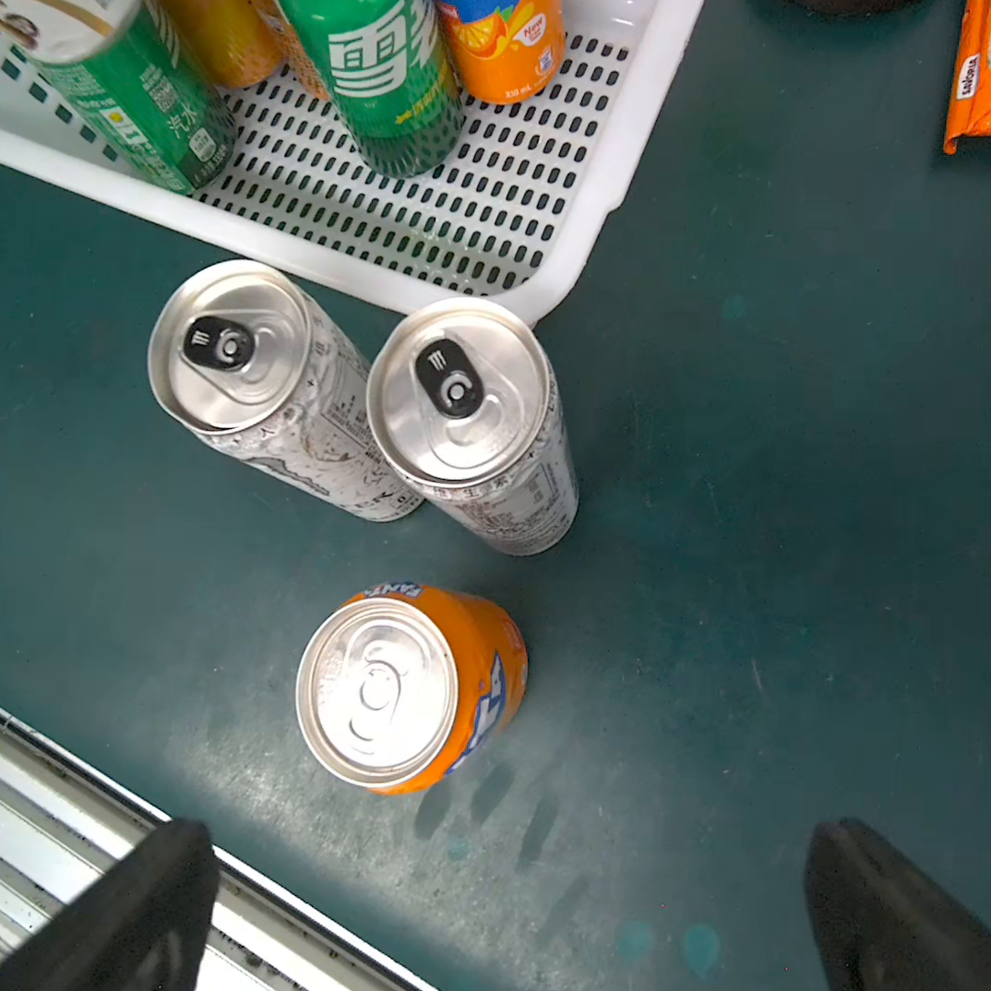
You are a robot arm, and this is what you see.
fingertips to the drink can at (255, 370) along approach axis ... 12.6 centimetres
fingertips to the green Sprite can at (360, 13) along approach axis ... 26.2 centimetres
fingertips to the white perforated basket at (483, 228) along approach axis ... 32.1 centimetres
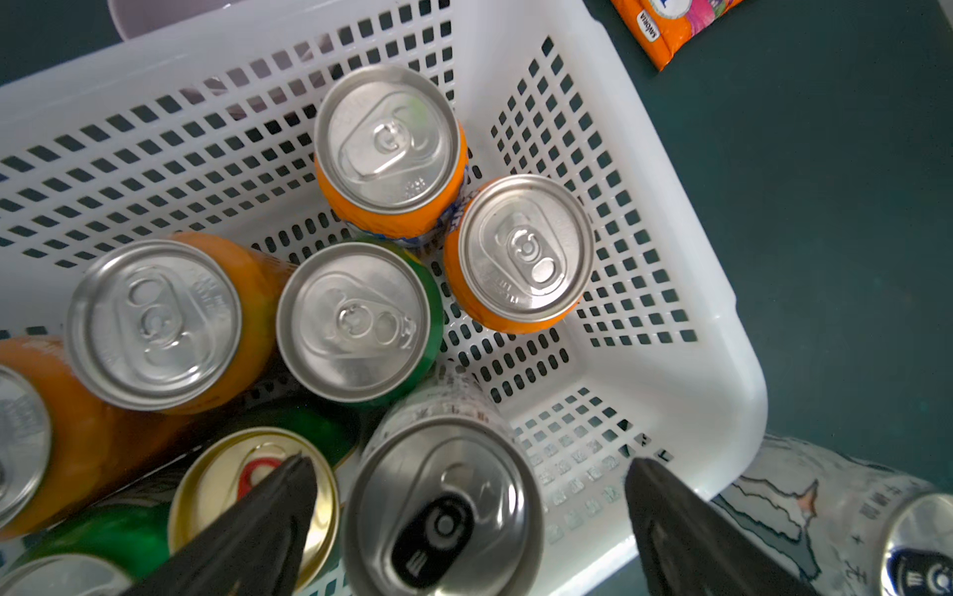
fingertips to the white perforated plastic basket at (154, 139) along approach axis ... 10.5 centimetres
